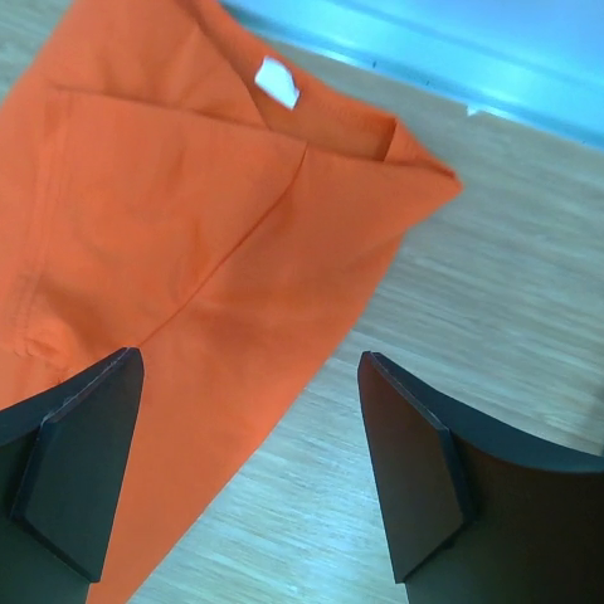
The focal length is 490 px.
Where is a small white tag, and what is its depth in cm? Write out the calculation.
Position in the image: (272, 78)
Edge pixels: (260, 67), (297, 97)
Size in the image = sqrt((297 - 260)^2 + (97 - 67)^2) = 48 px
Actual size: about 2.6 cm
Depth = focal length * actual size / size in the image = 490 * 2.6 / 48 = 26.5 cm
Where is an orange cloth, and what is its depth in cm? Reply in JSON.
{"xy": [144, 204], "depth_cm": 26.9}
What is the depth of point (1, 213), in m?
0.28
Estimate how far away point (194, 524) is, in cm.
27.3
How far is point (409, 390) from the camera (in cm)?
10.8
